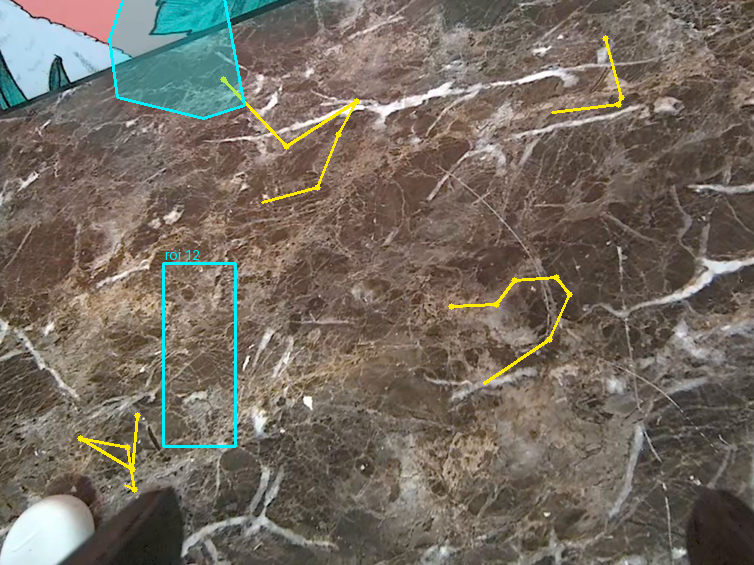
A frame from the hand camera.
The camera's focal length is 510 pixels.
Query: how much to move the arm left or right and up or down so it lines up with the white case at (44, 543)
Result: 8.1 inches to the left and 7.1 inches down
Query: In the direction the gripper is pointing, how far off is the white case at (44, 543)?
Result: about 4.5 inches
